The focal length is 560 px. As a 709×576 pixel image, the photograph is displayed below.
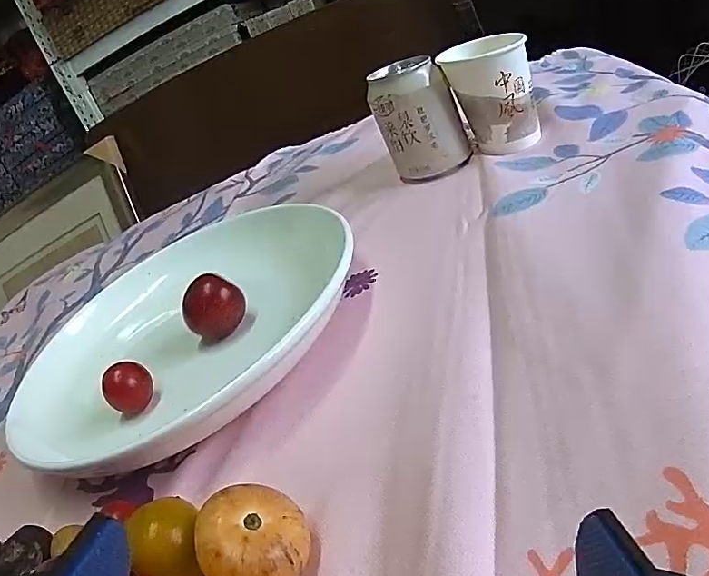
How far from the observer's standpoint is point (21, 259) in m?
1.308

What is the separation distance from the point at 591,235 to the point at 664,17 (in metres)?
0.982

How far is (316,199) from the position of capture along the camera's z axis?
0.490 meters

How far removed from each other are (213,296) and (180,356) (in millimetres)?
51

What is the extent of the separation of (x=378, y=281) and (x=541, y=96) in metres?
0.271

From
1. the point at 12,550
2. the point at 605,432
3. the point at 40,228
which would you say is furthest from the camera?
the point at 40,228

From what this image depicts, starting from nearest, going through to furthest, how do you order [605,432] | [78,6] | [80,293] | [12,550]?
[605,432] → [12,550] → [80,293] → [78,6]

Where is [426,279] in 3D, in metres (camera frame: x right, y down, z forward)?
(0.040, -0.005, 0.313)

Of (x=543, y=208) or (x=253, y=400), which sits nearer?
(x=253, y=400)

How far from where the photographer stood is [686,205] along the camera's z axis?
0.816 ft

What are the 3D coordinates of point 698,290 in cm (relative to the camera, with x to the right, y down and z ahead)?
(14.5, -0.3, 20.5)

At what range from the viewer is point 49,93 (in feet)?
4.107

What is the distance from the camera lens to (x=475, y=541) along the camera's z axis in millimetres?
164

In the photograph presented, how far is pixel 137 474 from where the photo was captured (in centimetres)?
27.0

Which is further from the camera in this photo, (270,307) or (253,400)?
(270,307)

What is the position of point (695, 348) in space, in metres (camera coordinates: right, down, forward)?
(0.130, 0.019, 0.183)

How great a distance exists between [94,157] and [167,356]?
105.7 cm

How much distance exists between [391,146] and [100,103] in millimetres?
1099

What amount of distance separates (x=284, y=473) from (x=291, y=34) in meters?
1.085

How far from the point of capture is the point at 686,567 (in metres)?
0.124

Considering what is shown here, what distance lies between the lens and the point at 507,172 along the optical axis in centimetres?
38.2

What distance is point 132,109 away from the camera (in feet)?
3.932

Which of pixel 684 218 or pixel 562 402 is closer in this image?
pixel 562 402
